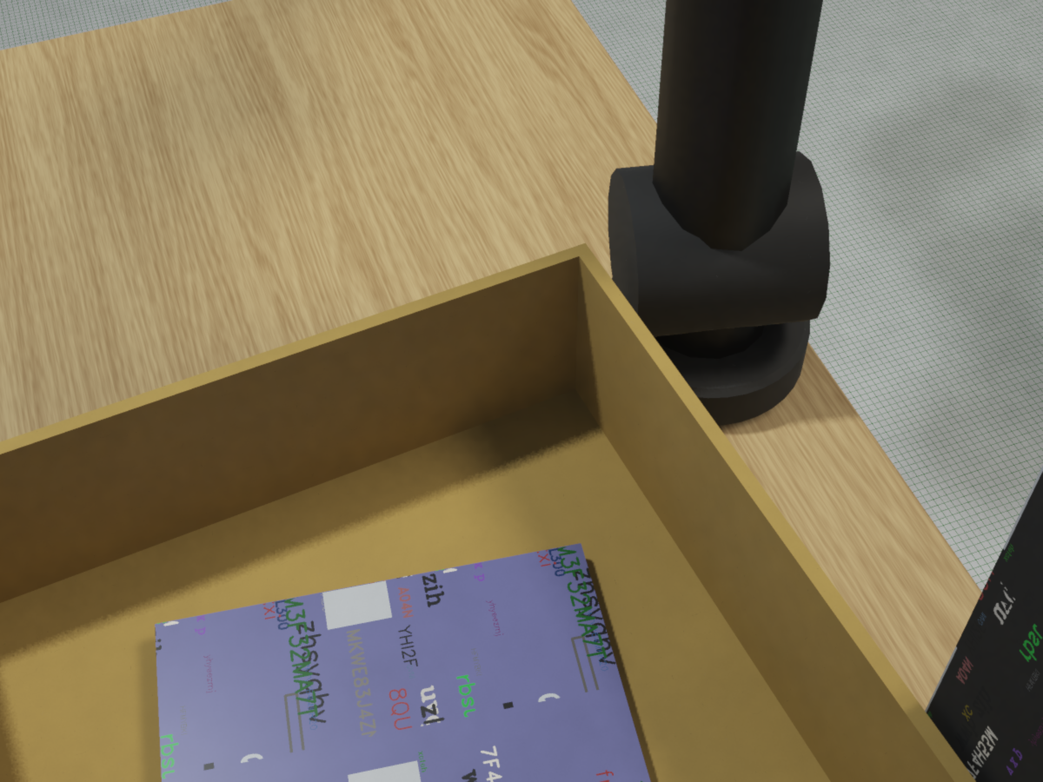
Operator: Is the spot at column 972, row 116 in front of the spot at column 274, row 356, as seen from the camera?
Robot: no
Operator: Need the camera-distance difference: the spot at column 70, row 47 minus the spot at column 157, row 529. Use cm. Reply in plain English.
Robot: Taking the spot at column 157, row 529 as the reference, the spot at column 70, row 47 is farther away by 32.7cm.
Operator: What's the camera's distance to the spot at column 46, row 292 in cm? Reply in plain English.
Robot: The camera is separated from the spot at column 46, row 292 by 90.5cm.
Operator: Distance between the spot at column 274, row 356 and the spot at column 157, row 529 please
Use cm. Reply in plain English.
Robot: The straight-line distance between the spot at column 274, row 356 and the spot at column 157, row 529 is 13.6cm.
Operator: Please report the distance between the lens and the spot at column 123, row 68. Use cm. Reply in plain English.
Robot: The distance between the camera and the spot at column 123, row 68 comes out to 106.6cm.
